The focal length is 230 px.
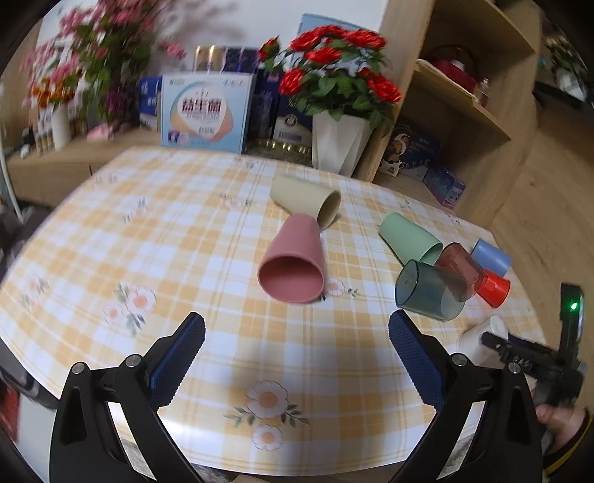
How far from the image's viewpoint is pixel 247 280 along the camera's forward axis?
27.0cm

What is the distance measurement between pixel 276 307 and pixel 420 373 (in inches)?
7.68

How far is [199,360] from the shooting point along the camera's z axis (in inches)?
7.32

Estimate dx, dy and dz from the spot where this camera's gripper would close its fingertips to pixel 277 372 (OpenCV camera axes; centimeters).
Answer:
(-1.7, 8.7, 6.6)

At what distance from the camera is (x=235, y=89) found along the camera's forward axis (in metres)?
0.484

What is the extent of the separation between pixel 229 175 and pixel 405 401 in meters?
0.490

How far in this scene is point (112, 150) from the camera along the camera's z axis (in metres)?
0.533

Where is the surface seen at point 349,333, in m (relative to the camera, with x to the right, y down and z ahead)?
(0.062, 0.100, 0.245)

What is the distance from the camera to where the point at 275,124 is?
0.716m

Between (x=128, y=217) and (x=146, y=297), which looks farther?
(x=128, y=217)

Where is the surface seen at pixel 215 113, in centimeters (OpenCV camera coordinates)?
(-22.0, -36.9, 52.8)

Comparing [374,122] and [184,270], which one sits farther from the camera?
[374,122]

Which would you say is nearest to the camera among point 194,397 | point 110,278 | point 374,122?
point 194,397

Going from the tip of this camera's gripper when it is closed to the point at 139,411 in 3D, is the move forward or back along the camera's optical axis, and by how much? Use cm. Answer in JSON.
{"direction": "back", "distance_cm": 9.1}

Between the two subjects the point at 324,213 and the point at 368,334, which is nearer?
the point at 368,334

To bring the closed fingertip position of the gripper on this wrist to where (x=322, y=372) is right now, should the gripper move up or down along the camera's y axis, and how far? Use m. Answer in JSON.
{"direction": "down", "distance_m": 0.092}

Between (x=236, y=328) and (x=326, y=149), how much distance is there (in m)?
0.484

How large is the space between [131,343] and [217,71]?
2.405ft

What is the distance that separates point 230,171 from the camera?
463 mm

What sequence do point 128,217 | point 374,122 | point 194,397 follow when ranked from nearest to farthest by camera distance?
1. point 194,397
2. point 128,217
3. point 374,122

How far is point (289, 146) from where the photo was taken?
724 millimetres

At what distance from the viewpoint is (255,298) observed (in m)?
0.254

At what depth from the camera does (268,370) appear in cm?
19.6

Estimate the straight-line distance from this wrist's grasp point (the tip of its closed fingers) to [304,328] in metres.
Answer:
0.123

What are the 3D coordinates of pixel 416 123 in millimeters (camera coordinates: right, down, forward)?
(487, -493, 724)

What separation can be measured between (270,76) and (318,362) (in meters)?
0.753

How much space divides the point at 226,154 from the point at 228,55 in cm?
34.9
